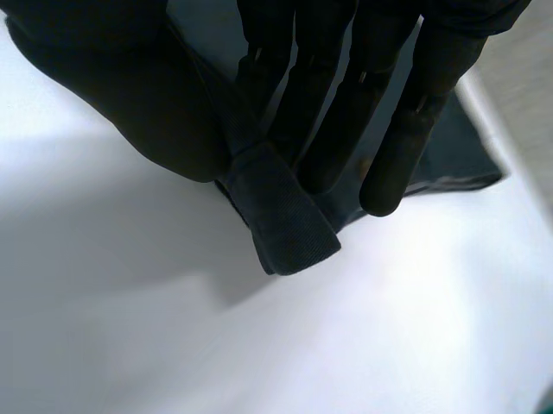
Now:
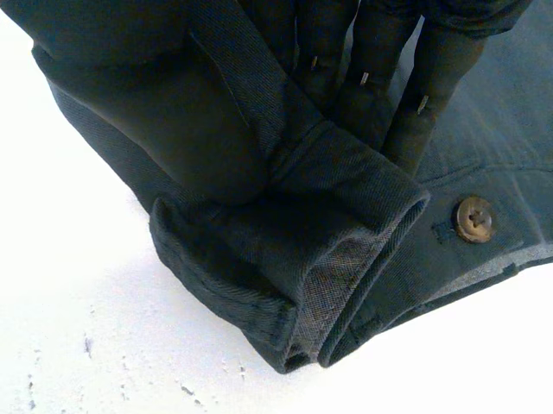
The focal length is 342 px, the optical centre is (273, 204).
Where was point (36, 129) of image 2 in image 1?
out of view
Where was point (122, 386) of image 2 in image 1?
out of view
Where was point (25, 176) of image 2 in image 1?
out of view
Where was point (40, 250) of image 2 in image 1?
out of view
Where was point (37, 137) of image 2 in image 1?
out of view
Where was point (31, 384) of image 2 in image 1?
out of view
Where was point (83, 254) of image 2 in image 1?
out of view
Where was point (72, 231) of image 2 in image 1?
out of view
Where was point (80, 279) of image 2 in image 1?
out of view
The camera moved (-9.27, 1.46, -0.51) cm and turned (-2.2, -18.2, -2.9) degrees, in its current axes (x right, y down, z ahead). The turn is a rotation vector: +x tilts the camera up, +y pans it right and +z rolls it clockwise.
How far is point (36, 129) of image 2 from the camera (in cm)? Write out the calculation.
Match in image 1: out of view, so can't triangulate
Depth by eye: about 9.9 cm
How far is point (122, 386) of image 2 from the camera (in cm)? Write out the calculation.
Match in image 1: out of view, so can't triangulate
Depth by eye: about 8.9 cm
